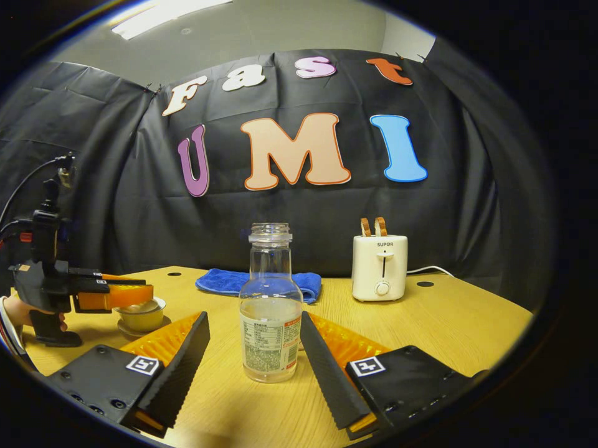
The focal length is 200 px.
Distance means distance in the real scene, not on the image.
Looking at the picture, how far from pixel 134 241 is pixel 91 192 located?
1.039 ft

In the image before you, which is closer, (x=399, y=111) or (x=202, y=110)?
(x=399, y=111)

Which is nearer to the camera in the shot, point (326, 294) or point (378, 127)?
point (326, 294)

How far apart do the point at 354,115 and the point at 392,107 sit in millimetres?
163

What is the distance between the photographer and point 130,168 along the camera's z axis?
0.581 meters

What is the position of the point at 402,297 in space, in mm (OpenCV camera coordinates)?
(234, 173, 363)

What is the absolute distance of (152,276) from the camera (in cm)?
49.1

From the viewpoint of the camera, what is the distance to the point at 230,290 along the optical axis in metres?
0.399

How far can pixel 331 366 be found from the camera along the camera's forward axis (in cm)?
7.6

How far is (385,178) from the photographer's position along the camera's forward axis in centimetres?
52.7

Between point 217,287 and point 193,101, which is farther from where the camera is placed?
point 193,101

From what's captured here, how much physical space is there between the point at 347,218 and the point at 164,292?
0.529 meters

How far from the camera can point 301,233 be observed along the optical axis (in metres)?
0.576

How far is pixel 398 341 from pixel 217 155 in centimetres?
75.1

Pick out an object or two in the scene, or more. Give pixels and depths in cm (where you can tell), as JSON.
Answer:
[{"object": "teacup", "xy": [142, 317], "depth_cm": 16.0}, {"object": "towel", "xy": [225, 281], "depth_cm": 44.7}, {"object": "table", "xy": [459, 323]}, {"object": "bottle", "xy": [270, 311], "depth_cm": 12.6}]

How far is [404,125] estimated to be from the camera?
0.511 metres

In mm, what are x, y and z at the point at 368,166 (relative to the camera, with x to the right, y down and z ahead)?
(209, -188, 536)

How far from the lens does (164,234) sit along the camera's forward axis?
66.8 centimetres
